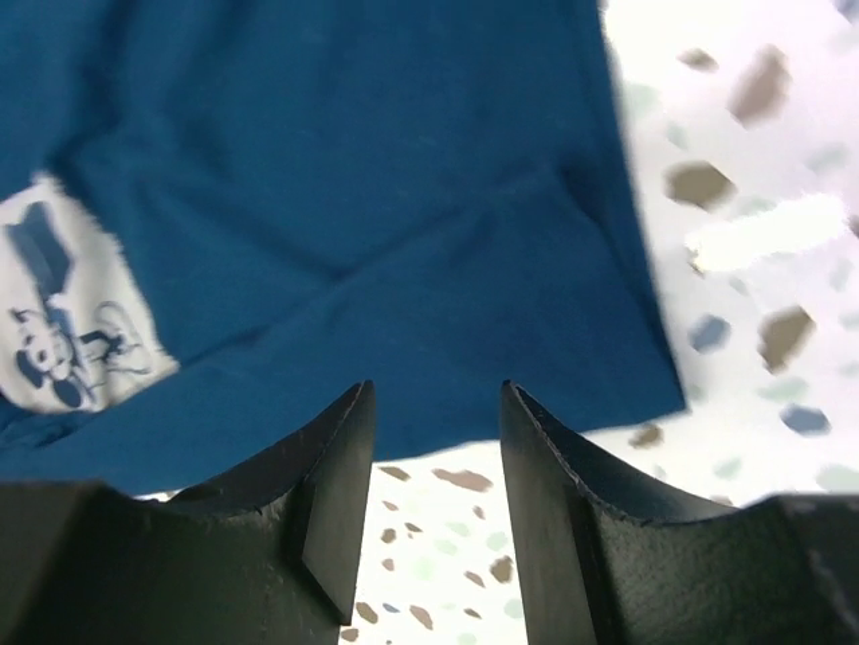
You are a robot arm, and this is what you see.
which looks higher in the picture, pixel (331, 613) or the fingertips The fingertips.
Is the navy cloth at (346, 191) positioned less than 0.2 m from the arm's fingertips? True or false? True.
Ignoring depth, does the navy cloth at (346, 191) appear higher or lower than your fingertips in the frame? Higher.
